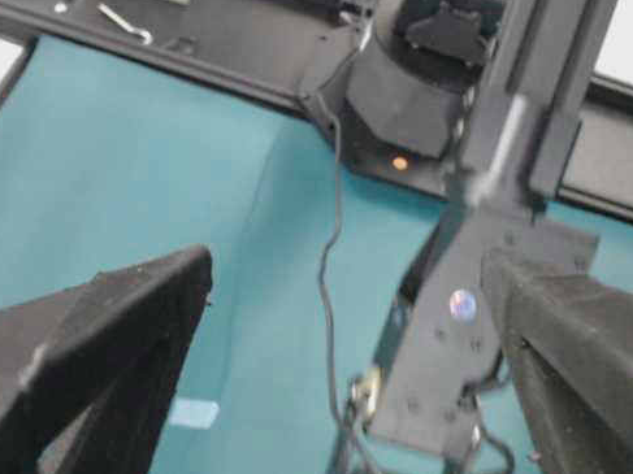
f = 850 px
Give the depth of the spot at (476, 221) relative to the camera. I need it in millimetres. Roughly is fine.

323

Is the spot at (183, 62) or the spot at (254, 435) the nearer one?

spot at (254, 435)

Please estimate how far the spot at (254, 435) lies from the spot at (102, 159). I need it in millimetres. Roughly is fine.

247

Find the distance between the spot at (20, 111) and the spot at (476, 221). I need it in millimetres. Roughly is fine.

455

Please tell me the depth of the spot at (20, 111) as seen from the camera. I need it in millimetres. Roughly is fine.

662

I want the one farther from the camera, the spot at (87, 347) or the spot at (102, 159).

spot at (102, 159)

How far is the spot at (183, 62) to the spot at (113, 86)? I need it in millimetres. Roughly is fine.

61

